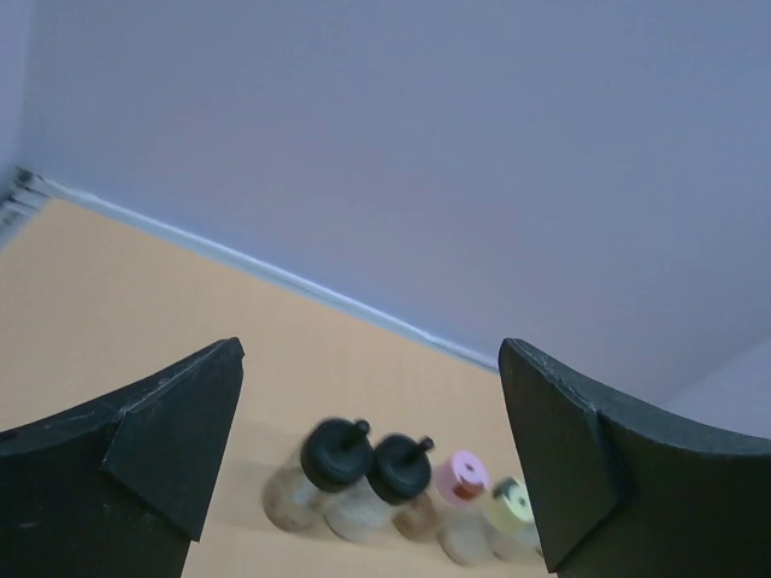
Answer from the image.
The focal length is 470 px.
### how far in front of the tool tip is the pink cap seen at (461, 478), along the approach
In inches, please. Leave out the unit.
2.8

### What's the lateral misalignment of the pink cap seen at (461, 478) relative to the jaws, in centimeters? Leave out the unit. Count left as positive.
-7.9

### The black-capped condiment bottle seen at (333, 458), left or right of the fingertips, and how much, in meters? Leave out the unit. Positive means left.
0.041

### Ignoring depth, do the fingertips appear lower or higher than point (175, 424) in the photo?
higher

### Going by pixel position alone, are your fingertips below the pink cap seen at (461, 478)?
no

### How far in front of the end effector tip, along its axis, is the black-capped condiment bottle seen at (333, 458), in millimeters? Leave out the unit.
62

